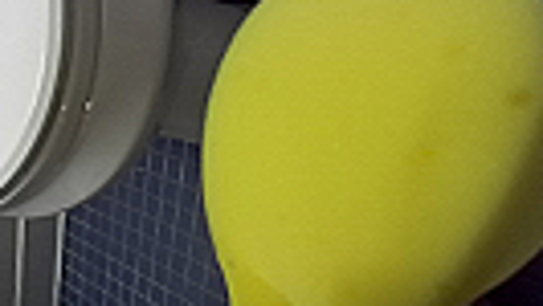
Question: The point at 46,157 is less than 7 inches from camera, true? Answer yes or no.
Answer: no

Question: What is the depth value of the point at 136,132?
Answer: 298 millimeters.

